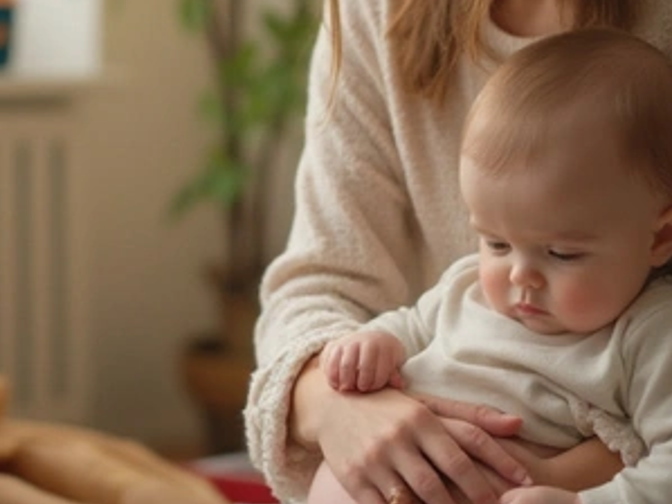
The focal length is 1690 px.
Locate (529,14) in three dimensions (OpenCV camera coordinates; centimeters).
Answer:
(17, -21, 148)

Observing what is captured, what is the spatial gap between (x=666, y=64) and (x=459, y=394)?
297 mm

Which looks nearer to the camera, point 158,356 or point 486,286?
point 486,286

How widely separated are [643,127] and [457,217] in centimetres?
30

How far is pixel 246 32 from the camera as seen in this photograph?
3248 mm

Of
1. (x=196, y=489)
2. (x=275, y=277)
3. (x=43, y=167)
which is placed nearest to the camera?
(x=275, y=277)

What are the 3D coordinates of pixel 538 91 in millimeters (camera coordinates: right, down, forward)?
(149, -119, 1262)

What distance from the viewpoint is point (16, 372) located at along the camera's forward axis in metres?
2.81

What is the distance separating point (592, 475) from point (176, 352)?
205 cm

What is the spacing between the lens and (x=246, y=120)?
2862mm

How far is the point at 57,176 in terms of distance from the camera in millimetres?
2842

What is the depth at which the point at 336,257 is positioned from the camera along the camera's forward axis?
1.55 m

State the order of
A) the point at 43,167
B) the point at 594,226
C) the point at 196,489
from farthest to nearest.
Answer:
1. the point at 43,167
2. the point at 196,489
3. the point at 594,226

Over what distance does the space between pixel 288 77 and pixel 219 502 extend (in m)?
0.95

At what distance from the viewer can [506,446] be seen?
1.27 m

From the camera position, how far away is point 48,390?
9.34 ft

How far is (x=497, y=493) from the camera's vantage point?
1.25 meters

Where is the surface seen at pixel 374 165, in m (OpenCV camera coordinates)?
(0.04, -0.08, 1.56)

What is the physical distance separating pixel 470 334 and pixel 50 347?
1.65 meters

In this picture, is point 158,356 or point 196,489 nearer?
point 196,489

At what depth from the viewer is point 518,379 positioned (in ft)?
4.21

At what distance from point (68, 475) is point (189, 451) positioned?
0.99 m

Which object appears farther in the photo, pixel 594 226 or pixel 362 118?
pixel 362 118
